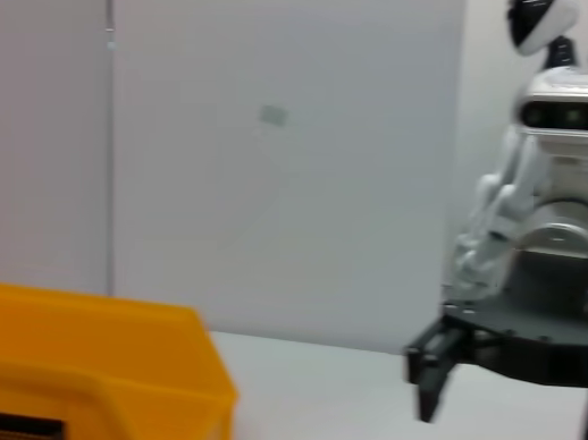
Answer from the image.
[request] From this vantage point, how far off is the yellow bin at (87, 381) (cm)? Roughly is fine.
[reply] 36
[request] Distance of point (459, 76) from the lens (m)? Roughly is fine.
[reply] 0.76
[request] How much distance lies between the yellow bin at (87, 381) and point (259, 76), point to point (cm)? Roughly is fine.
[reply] 50
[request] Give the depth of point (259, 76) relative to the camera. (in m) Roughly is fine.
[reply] 0.79
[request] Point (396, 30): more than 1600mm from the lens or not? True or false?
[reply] false
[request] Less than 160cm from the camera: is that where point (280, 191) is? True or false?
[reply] true
